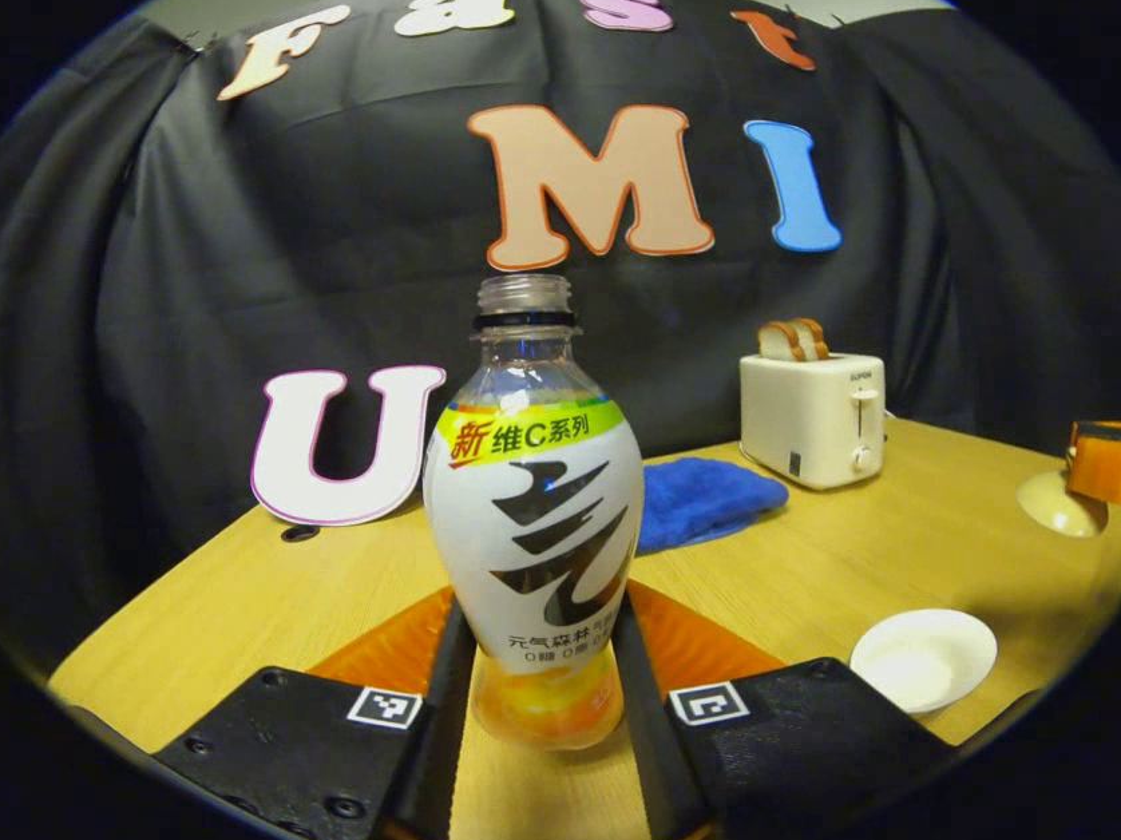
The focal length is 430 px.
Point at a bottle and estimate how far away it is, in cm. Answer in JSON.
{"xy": [535, 478], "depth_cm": 8.7}
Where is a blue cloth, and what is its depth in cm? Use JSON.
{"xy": [708, 494], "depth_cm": 40.3}
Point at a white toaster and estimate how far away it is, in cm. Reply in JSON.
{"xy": [808, 400], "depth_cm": 41.3}
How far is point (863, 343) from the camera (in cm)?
68.1
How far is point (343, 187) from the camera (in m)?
0.610
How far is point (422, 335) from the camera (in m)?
0.683
